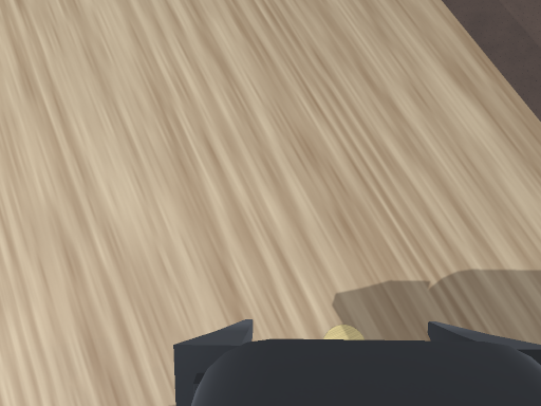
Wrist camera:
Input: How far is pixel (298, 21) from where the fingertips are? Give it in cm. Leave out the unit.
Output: 20.9
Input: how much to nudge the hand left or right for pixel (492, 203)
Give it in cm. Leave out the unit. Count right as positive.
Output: 9.7
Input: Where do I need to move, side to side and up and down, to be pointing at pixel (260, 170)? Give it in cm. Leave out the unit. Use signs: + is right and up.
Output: (-3.7, 5.7)
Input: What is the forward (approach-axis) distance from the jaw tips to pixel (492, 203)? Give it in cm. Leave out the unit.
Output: 7.4
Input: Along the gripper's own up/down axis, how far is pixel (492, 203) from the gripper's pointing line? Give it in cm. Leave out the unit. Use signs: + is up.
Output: 4.0
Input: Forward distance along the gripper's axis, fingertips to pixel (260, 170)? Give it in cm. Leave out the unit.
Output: 8.8
